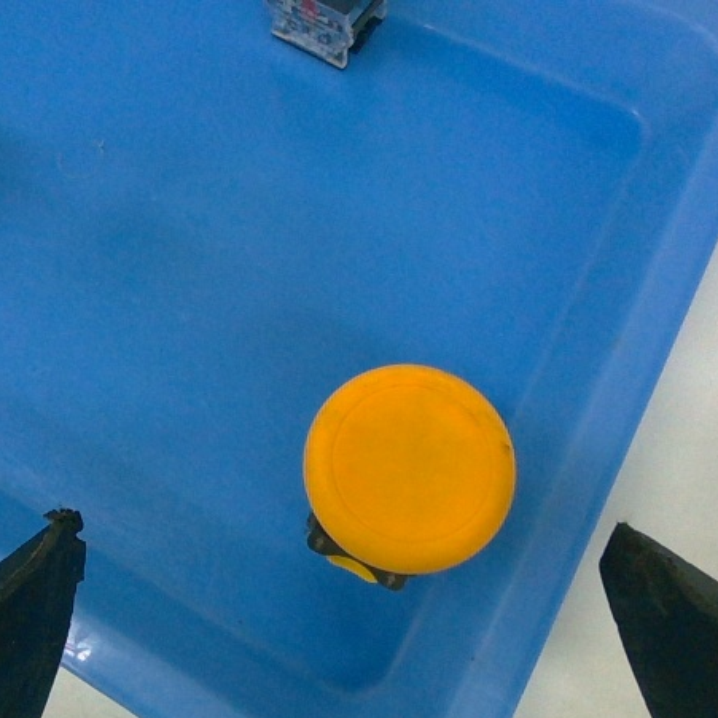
the yellow cap seen at 409,465 measured width:
3.9cm
